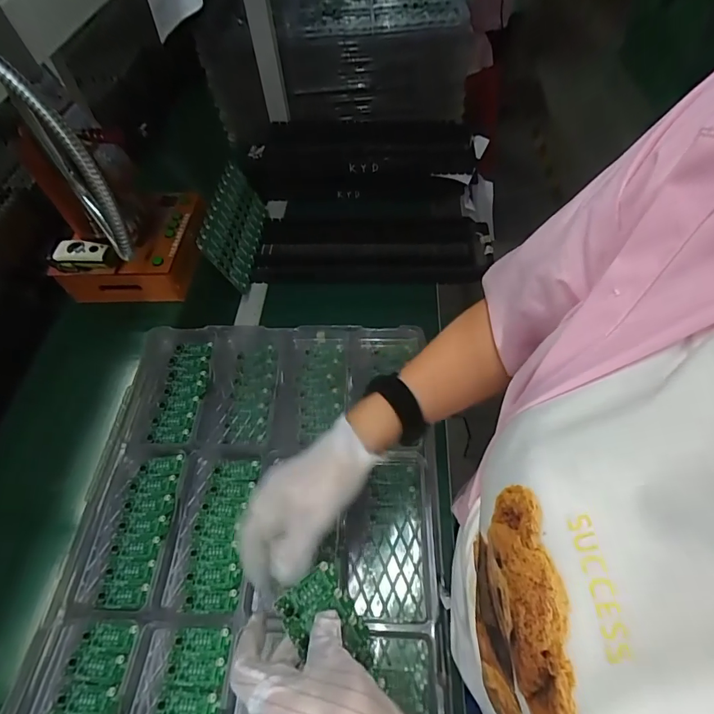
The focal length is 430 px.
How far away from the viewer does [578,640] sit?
0.556ft

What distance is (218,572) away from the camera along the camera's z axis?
46.0 cm

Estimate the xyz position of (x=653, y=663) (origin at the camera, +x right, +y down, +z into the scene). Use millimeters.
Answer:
(102, 105, 148)

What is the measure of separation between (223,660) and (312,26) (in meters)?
1.14

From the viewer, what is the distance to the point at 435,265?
76.3 centimetres

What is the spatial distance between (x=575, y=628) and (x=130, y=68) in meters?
1.32

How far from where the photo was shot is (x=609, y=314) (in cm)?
21.2

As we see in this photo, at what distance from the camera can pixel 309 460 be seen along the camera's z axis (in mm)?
345

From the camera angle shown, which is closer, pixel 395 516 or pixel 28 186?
pixel 395 516

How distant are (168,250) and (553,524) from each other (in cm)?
73.9

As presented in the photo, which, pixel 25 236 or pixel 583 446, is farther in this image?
pixel 25 236

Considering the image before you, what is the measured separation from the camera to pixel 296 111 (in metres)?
1.00

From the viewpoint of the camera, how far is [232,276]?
70.2cm

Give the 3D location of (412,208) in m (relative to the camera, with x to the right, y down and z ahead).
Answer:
(0.116, -0.311, 0.904)

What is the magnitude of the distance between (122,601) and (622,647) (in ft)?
1.56

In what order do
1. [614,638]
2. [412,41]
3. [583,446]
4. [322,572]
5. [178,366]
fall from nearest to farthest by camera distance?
[614,638] < [583,446] < [322,572] < [178,366] < [412,41]

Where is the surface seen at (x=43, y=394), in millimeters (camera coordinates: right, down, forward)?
(-539, 65, 740)

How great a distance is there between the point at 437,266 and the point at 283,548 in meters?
0.57

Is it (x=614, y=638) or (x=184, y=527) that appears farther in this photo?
(x=184, y=527)

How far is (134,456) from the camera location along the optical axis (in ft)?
1.78

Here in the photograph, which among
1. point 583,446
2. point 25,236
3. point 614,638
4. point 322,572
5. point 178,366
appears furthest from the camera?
point 25,236

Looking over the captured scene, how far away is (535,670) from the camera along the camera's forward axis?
7.15 inches

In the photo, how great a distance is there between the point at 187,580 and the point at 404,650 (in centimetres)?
23.4
